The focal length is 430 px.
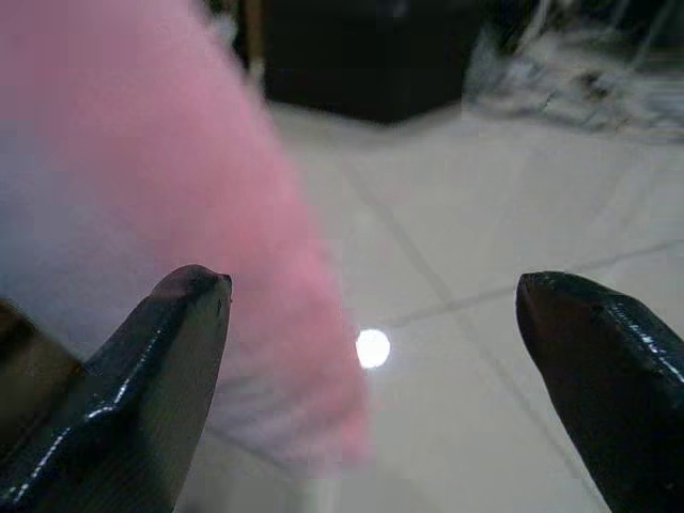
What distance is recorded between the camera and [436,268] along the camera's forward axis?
782 millimetres

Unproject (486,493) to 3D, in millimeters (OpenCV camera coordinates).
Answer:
(173, 288, 518)

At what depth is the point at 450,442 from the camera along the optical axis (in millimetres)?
556

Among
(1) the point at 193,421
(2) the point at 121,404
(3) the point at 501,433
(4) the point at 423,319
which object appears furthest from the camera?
(4) the point at 423,319

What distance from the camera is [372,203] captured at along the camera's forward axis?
0.88m

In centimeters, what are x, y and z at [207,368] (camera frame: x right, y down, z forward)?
(-2.8, 2.4, 9.0)

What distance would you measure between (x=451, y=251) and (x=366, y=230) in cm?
16.6

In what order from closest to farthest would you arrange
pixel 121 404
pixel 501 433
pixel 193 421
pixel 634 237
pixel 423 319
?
pixel 121 404 < pixel 193 421 < pixel 501 433 < pixel 423 319 < pixel 634 237

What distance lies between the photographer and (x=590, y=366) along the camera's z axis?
0.07 meters

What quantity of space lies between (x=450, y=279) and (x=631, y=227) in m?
0.43

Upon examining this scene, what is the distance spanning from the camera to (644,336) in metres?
0.07

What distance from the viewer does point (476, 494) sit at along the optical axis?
1.692ft

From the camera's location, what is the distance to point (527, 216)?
0.88 meters

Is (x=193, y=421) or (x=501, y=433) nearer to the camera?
(x=193, y=421)

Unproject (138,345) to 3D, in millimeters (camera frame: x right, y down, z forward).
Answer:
(-31, 14, 65)

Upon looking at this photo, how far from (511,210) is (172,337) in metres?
0.91

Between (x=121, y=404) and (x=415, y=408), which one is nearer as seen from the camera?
(x=121, y=404)

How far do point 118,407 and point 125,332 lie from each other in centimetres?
1.5

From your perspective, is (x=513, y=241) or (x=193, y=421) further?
(x=513, y=241)

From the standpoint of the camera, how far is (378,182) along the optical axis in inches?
36.33

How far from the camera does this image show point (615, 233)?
2.840 ft

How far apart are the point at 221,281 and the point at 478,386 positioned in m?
0.60

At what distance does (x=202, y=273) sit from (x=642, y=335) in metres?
0.08
